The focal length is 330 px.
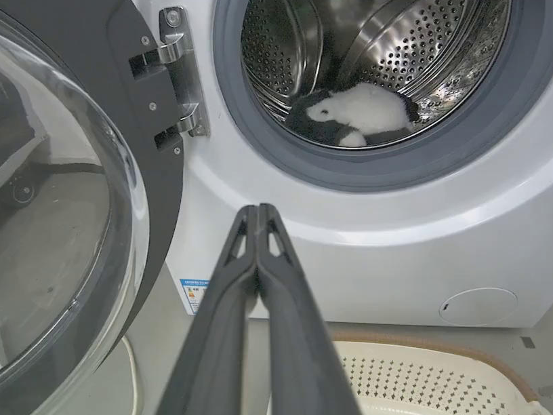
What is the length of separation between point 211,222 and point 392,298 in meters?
0.312

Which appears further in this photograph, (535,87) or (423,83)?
(423,83)

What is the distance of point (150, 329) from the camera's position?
65.4 cm

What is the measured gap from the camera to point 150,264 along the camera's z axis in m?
0.359

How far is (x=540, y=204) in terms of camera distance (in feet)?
1.323

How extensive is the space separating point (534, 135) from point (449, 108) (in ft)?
0.347

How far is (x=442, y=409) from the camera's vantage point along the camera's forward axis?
49.6 cm

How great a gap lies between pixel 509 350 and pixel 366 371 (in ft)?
0.926

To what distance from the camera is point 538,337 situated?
598 mm

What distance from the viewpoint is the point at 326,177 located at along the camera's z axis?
0.429 m

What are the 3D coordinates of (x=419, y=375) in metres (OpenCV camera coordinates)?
(0.196, 0.232, 0.477)

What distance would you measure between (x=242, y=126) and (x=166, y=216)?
0.447 ft

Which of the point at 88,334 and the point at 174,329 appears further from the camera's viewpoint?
the point at 174,329

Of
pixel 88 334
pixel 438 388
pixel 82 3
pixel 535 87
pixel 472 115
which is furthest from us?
pixel 438 388

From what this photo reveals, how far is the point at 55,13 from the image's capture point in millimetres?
206

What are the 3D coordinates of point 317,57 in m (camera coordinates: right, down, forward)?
(0.082, -0.308, 0.670)

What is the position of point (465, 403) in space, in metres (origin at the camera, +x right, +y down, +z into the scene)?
(0.258, 0.270, 0.476)

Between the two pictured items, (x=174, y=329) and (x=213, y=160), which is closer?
(x=213, y=160)

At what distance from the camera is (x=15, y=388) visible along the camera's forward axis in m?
0.255

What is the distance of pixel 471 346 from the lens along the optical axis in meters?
0.589

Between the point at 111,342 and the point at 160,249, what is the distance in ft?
0.433

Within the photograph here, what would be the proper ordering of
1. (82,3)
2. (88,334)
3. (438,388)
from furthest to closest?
(438,388), (88,334), (82,3)

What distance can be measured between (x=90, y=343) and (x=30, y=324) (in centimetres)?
9.2
